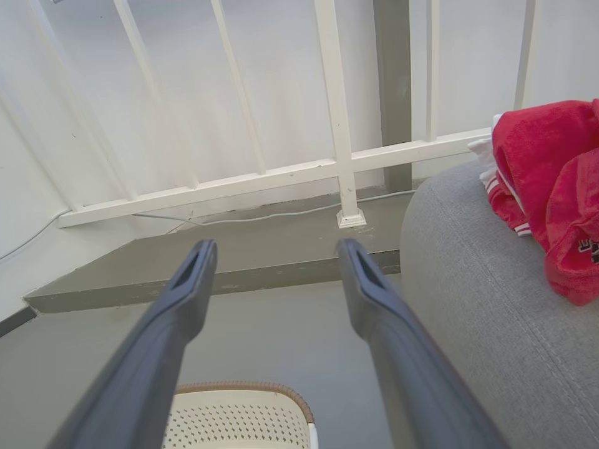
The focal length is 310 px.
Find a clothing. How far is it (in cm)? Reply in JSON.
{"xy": [584, 188], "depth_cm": 19.5}
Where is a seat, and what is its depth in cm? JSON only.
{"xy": [521, 337], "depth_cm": 24.2}
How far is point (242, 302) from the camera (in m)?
0.793
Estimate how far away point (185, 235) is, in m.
1.036
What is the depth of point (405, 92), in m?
0.830
